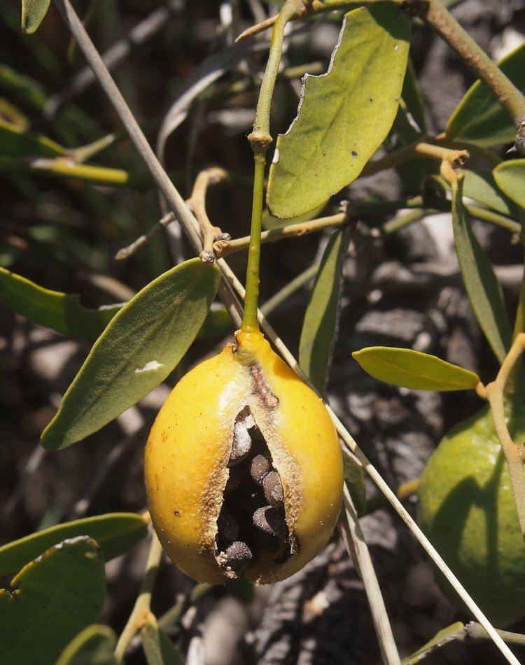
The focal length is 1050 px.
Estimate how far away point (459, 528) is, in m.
0.255
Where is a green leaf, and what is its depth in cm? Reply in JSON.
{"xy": [342, 112], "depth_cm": 22.8}
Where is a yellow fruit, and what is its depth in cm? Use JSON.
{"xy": [243, 468], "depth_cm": 22.9}
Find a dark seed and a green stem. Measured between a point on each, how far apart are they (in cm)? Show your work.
Dark seed: at (239, 444), depth ~ 22.0 cm
Green stem: at (255, 247), depth ~ 21.3 cm
Difference in the image plane ~ 4.1 cm
Depth difference = 22.0 - 21.3 = 0.7 cm
Straight-line distance = sqrt(difference in the image plane**2 + depth difference**2) = sqrt(4.1**2 + 0.7**2) = 4.2 cm
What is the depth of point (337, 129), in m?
0.225
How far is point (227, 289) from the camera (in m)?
0.255
